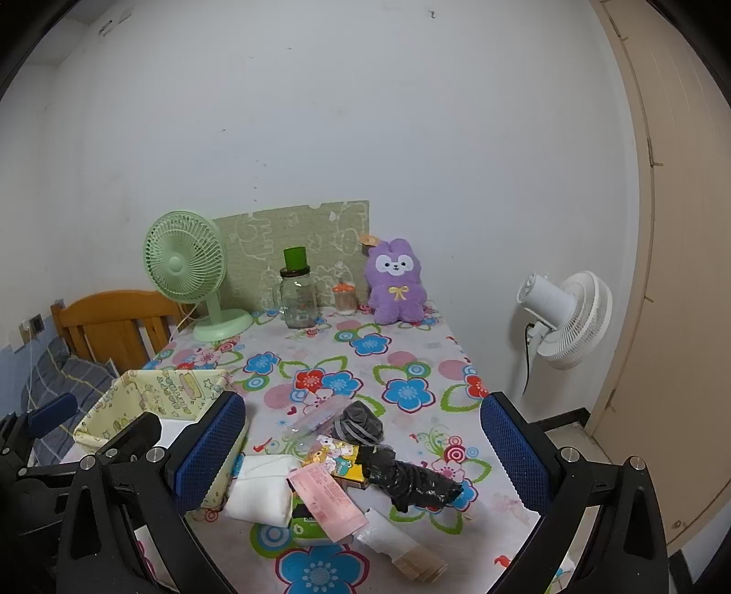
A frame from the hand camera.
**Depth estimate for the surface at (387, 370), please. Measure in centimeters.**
47.5 cm

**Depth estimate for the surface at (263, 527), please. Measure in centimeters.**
21.2 cm

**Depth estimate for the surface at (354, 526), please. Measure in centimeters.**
19.7 cm

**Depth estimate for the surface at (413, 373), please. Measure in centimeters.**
46.1 cm

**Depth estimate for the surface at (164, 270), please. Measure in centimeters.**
49.8 cm

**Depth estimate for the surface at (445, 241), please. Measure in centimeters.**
72.7 cm

